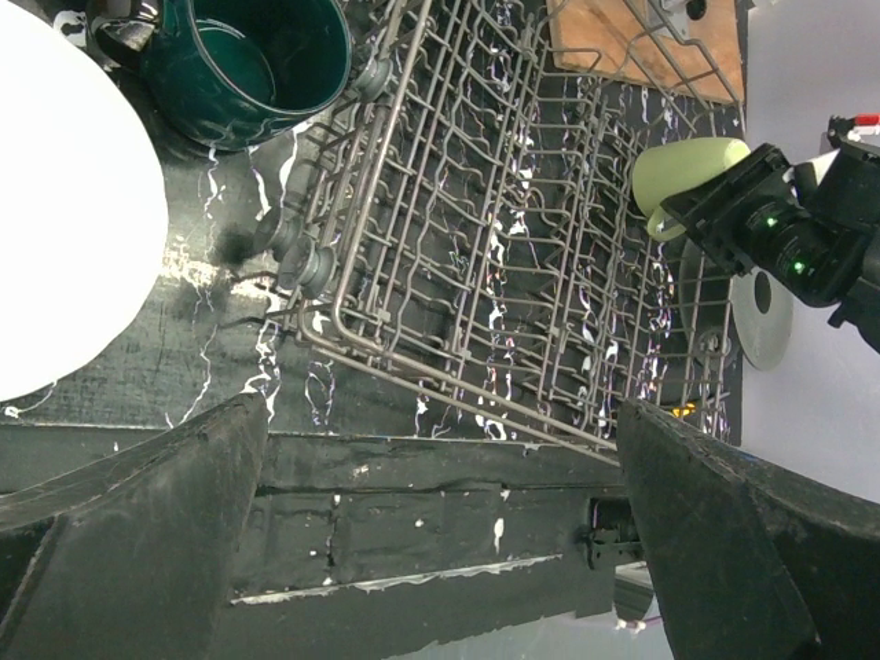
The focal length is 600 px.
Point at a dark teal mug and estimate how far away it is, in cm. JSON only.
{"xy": [242, 61], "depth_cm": 36.1}
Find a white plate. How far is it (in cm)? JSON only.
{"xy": [24, 205], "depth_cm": 27.9}
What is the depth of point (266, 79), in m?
0.370
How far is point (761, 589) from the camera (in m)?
0.080
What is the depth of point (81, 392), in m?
0.309
